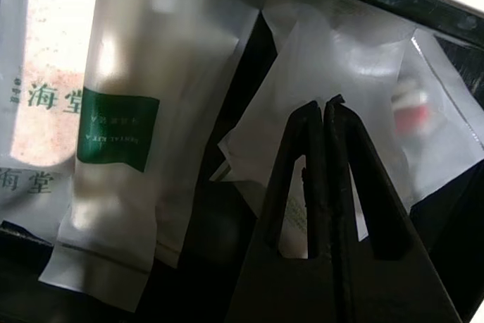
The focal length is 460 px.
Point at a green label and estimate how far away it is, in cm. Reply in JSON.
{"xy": [117, 116], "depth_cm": 16.1}
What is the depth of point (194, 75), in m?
0.163
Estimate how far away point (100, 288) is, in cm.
18.1
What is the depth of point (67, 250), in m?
0.184
